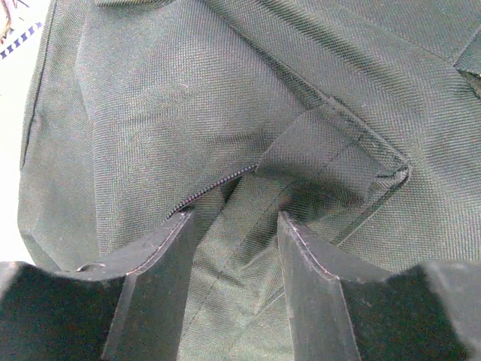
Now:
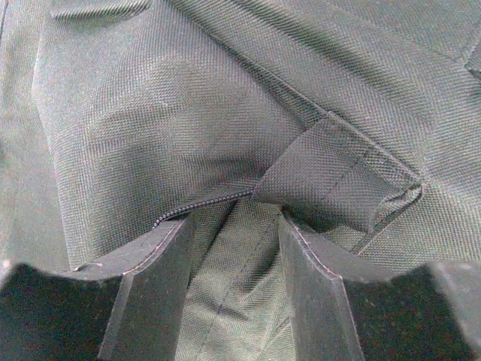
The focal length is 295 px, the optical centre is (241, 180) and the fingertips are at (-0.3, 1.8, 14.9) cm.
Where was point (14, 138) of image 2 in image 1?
[57, 109]
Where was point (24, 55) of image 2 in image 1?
[70, 36]
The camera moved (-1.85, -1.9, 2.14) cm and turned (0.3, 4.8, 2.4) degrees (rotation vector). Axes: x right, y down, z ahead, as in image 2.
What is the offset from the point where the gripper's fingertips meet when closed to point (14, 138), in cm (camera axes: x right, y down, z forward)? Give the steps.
Match in image 1: (57, 109)
Lens distortion: small
Without the rotation = (57, 109) rotated by (-0.3, -4.8, -2.4) degrees = (18, 115)
Shift in y = 115 - 138 = -23 px
Pixels from centre = 115 - 180 = -65 px
Depth = (focal length · move down - pixels from centre · move ahead) / shift = (295 · (-1.9) - (-65) · 2.14) / (-23) = (-560.5 - (-139.1)) / (-23) = -421.4 / (-23) = 18.3 cm
Right of the camera ≈ -14.3 cm
Down from the camera ≈ -2.6 cm
Offset = (right, down, depth) - fingertips = (-14.3, -2.6, 18.3) - (-0.3, 1.8, 14.9) = (-14.0, -4.4, 3.4) cm
Is that point where the fingertips would close? no
